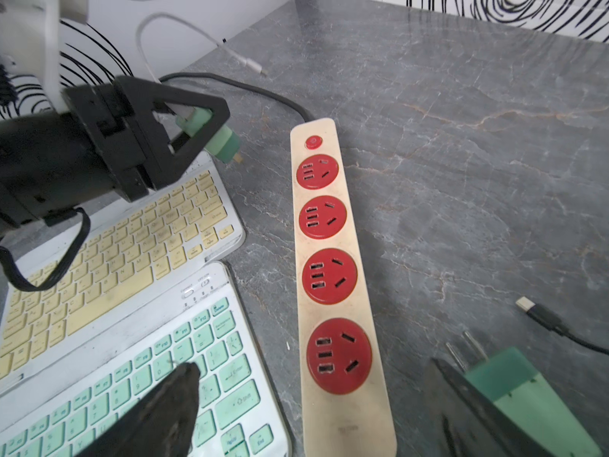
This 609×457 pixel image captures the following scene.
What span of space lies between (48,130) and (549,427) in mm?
299

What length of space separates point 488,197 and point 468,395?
174 mm

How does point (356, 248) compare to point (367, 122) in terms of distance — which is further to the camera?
point (367, 122)

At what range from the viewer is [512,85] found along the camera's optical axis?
0.251 meters

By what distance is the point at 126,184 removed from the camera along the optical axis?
0.545ft

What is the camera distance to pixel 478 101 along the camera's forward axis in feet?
0.827

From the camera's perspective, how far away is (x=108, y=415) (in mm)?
186

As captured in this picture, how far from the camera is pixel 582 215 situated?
17.4cm

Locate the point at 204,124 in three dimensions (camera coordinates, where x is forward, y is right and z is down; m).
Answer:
(0.211, -0.082, -0.080)

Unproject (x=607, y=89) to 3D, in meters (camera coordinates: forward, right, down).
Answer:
(0.220, 0.271, -0.116)

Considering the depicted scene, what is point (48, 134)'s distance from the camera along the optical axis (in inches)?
6.15

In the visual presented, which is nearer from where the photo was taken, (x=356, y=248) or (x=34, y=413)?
(x=356, y=248)

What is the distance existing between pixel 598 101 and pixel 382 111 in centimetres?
18.4

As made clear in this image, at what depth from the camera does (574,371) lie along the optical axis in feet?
0.446

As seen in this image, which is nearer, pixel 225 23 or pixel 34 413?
pixel 34 413

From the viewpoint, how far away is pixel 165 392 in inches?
3.05

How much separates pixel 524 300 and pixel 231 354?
19.6 centimetres
